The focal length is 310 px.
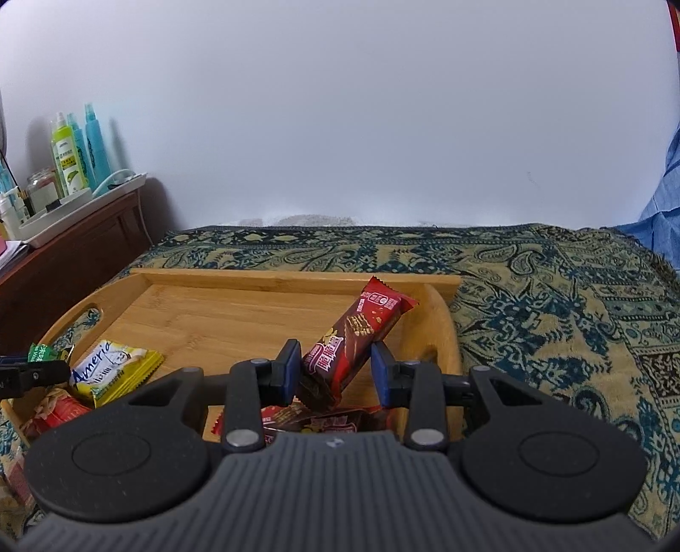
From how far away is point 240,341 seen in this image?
9.20 inches

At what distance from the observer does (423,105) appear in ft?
1.257

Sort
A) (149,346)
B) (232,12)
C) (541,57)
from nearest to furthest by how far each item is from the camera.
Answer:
(149,346) → (541,57) → (232,12)

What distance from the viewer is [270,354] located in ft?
0.713

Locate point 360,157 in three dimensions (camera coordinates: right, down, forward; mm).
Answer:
(36, -166, 446)

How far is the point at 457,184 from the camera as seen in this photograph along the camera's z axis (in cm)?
42.9

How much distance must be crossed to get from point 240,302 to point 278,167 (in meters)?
0.283

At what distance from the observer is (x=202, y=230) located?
530 millimetres

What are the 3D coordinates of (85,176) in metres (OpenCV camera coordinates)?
(-0.516, -0.194, 0.481)

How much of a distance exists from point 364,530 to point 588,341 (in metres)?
0.242

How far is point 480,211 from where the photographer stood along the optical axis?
0.439 meters

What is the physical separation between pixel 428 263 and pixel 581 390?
0.201m

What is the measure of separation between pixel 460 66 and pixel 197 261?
17.27 inches

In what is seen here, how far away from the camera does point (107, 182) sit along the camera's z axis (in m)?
0.505

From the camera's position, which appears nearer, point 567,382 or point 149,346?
point 567,382

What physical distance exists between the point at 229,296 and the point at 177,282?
0.080 m

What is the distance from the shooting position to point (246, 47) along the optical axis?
38.7 centimetres

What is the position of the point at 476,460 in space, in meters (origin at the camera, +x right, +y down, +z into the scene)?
(0.026, 0.035, 0.047)

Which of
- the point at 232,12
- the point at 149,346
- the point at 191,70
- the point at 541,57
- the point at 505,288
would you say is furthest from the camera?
the point at 191,70

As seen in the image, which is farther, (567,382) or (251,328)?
(251,328)

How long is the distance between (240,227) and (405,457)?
19.08 inches

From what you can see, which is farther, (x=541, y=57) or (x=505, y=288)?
(x=541, y=57)

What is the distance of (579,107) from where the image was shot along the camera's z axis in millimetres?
310
